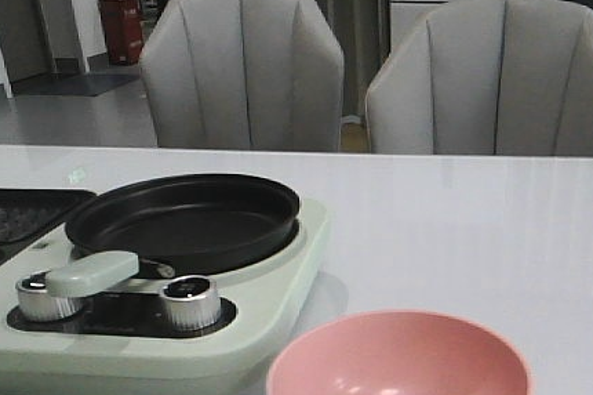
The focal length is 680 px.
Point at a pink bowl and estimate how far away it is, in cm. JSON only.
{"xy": [375, 368], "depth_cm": 39.4}
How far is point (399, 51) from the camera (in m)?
1.26
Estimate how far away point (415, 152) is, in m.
1.29
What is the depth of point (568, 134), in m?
1.23
